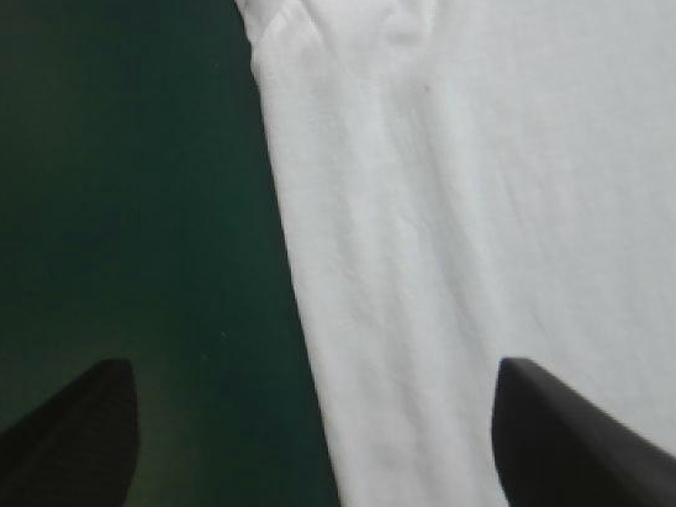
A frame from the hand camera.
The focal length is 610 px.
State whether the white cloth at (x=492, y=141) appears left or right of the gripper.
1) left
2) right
2)
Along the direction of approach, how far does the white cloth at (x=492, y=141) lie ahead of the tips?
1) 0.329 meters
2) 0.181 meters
2)
